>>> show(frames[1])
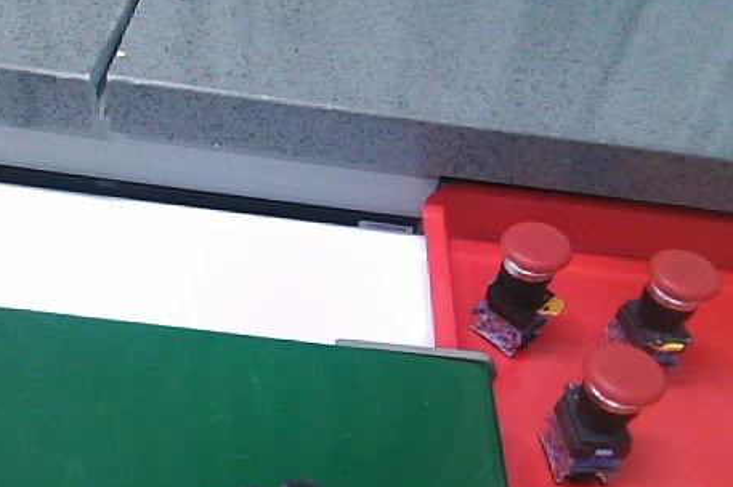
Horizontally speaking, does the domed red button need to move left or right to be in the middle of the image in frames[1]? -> Left.
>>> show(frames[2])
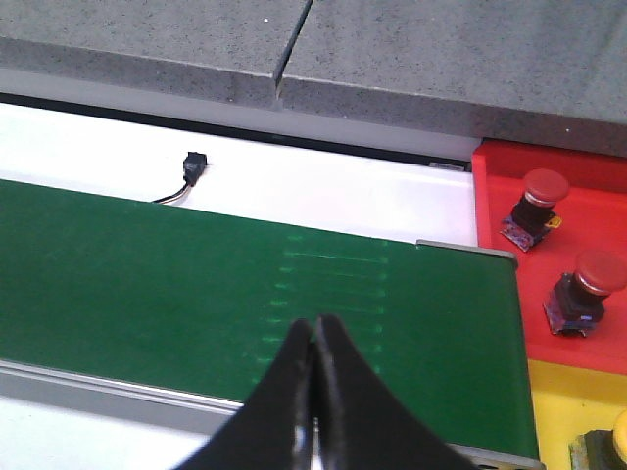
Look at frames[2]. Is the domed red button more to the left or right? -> Right.
